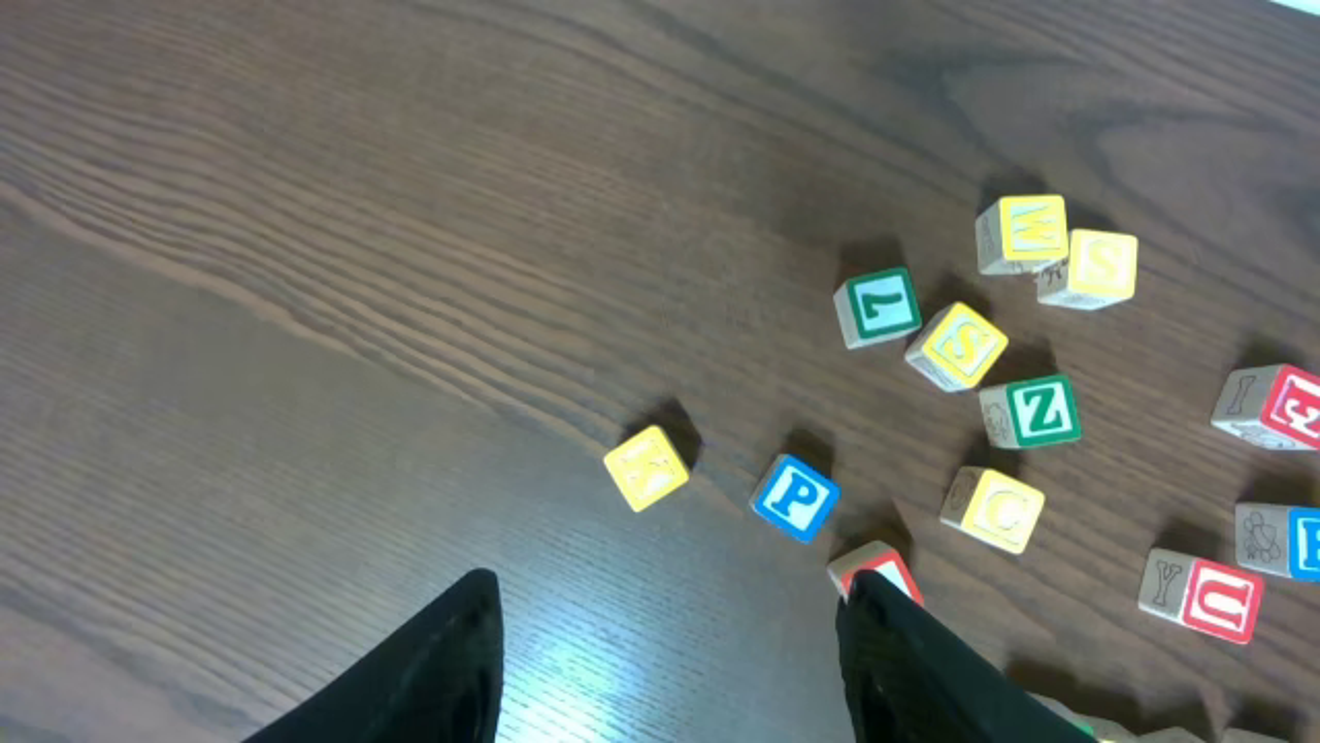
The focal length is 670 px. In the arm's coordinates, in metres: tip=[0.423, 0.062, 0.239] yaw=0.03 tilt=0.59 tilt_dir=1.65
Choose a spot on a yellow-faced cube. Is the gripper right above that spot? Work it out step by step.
Yellow-faced cube: at (648, 471)
Where the gripper would land: (680, 503)
Gap right in the picture ≈ -0.014 m
Gap up in the picture ≈ 0.015 m
Picture right, in the arm's axes = (cos(yaw), sin(yaw)) = (cos(0.03), sin(0.03)) = (1.000, 0.030)
Picture up, in the arm's axes = (-sin(yaw), cos(yaw)) = (-0.030, 1.000)
Move = gap right * picture right + gap up * picture up = -0.014 * (1.000, 0.030) + 0.015 * (-0.030, 1.000) = (-0.014, 0.015) m
Target = tip + move = (0.423, 0.062) + (-0.014, 0.015) = (0.409, 0.077) m
Length of the move = sqrt((-0.014)^2 + 0.015^2) = 0.021 m
Lined up (within 0.02 m)? 0.021 >= 0.02, so no
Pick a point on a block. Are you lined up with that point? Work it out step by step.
Block: at (960, 343)
Where the gripper would land: (680, 503)
Gap right in the picture ≈ 0.130 m
Gap up in the picture ≈ 0.075 m
Picture right, in the arm's axes = (cos(yaw), sin(yaw)) = (cos(0.03), sin(0.03)) = (1.000, 0.030)
Picture up, in the arm's axes = (-sin(yaw), cos(yaw)) = (-0.030, 1.000)
Move = gap right * picture right + gap up * picture up = 0.130 * (1.000, 0.030) + 0.075 * (-0.030, 1.000) = (0.128, 0.079) m
Target = tip + move = (0.423, 0.062) + (0.128, 0.079) = (0.551, 0.141) m
Length of the move = sqrt(0.128^2 + 0.079^2) = 0.150 m
Lined up (within 0.02 m)? 0.150 >= 0.02, so no
